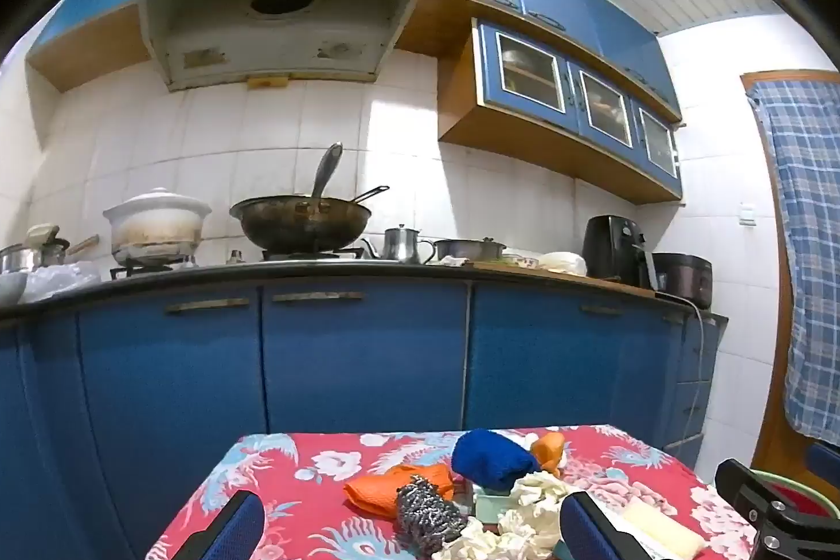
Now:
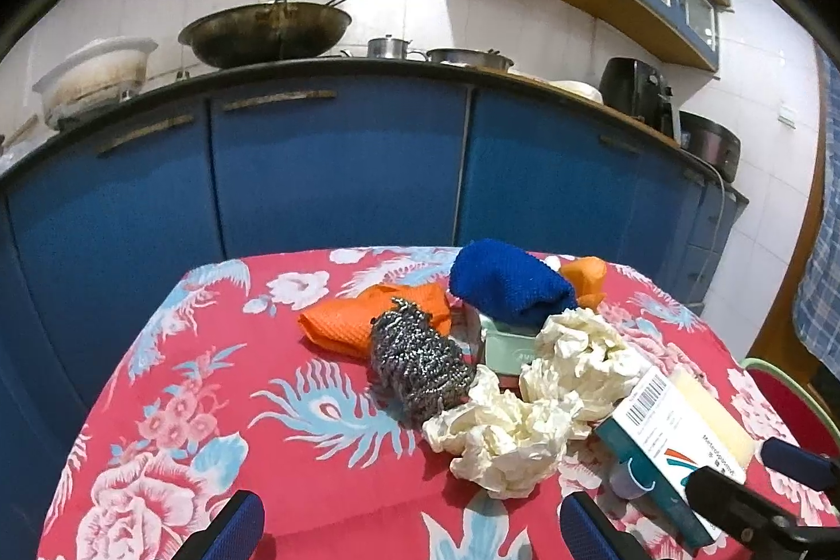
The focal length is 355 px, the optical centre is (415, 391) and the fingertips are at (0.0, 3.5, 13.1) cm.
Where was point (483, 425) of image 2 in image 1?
[467, 547]
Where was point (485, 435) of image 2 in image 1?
[469, 552]
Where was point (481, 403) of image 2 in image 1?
[468, 537]
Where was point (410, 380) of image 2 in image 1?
[423, 527]
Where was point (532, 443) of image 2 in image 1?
[497, 554]
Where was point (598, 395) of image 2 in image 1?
[551, 527]
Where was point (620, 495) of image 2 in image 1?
out of view
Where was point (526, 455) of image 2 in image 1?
out of view
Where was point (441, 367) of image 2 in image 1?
[443, 519]
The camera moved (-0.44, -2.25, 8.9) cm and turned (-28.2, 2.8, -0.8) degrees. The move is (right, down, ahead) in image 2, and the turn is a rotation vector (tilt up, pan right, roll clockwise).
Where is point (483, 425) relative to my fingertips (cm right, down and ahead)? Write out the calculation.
Same point in image 1: (467, 547)
Lens distortion: too large to triangulate
Depth by eye ≈ 12.4 cm
Right of the camera = (x - centre x) * depth / focal length = (483 - 415) * 12.4 / 355 = 2.4 cm
Down from the camera = (y - centre y) * depth / focal length = (425 - 391) * 12.4 / 355 = 1.2 cm
Offset = (right, down, depth) - fingertips = (2.4, 1.2, 12.4) - (0.0, 3.5, 13.1) = (2.4, -2.3, -0.7) cm
Between the fingers? no
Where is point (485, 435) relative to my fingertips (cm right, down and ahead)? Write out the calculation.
Same point in image 1: (469, 552)
Lens distortion: too large to triangulate
Depth by eye ≈ 13.1 cm
Right of the camera = (x - centre x) * depth / focal length = (485 - 415) * 13.1 / 355 = 2.6 cm
Down from the camera = (y - centre y) * depth / focal length = (435 - 391) * 13.1 / 355 = 1.6 cm
Offset = (right, down, depth) - fingertips = (2.6, 1.6, 13.1) - (0.0, 3.5, 13.1) = (2.6, -1.9, 0.0) cm
Between the fingers? maybe
